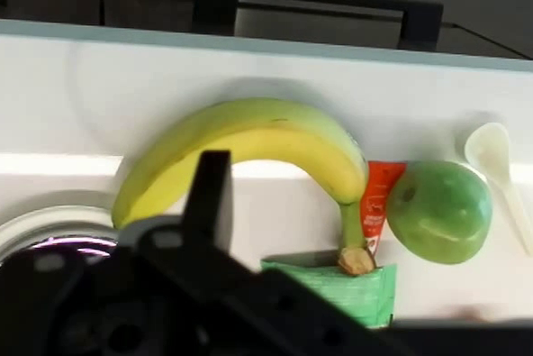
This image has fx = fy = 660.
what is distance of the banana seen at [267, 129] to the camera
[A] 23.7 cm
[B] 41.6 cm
B
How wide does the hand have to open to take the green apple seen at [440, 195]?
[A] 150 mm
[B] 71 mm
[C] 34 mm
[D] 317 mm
B
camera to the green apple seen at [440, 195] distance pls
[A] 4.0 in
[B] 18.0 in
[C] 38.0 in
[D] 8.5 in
B
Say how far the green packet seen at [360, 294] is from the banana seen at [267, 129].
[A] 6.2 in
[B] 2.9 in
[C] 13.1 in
A
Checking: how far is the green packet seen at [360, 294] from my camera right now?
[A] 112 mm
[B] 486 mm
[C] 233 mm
B
